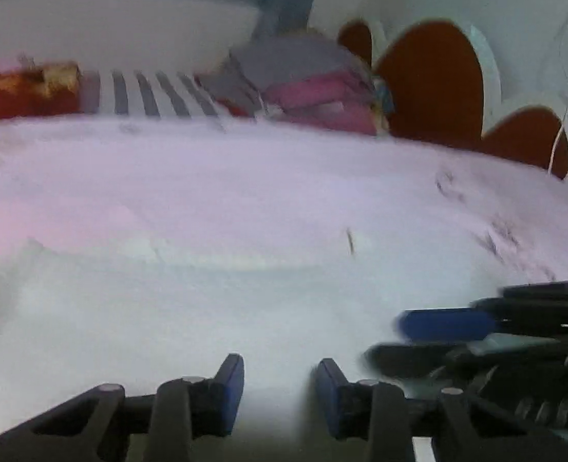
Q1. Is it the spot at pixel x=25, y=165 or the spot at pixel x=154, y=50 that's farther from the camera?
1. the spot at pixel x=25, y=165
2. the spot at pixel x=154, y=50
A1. 2

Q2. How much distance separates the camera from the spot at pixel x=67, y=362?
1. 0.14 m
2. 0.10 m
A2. 1

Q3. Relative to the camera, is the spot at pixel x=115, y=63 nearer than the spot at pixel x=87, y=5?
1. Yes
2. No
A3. 2

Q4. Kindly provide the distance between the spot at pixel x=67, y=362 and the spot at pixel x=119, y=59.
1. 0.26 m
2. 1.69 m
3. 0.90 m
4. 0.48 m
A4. 2

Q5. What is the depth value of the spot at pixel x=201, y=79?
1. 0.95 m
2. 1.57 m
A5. 2

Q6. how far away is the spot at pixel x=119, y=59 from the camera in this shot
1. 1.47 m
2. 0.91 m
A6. 1

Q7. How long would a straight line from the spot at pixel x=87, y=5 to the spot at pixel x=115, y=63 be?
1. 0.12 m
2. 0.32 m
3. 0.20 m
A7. 2

